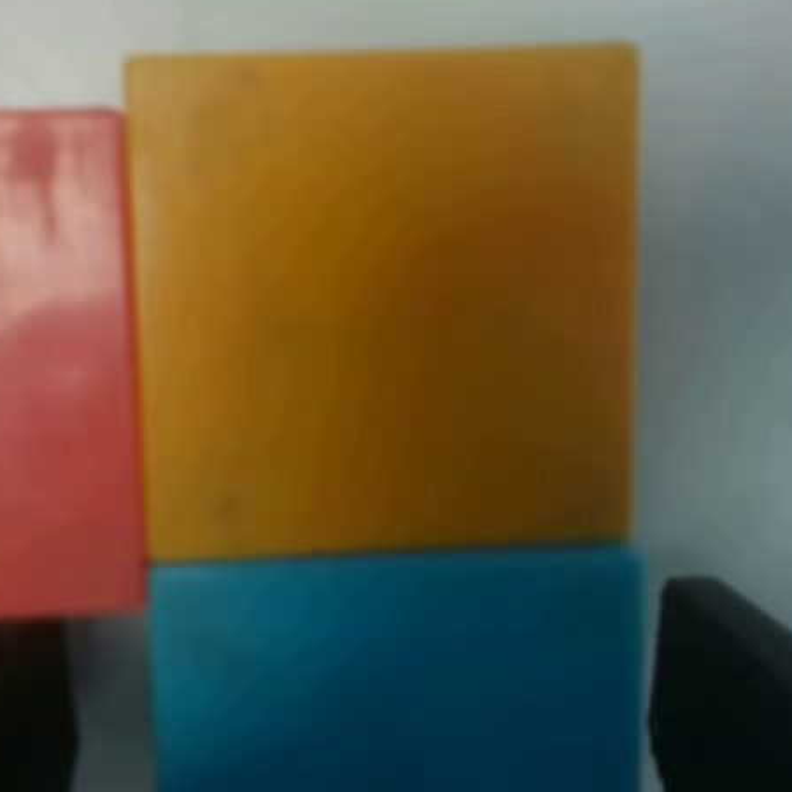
Relative to the jaws and in their own frame, the orange block at (384, 265) is 0 centimeters to the right, 5 centimeters up and 1 centimeter back.
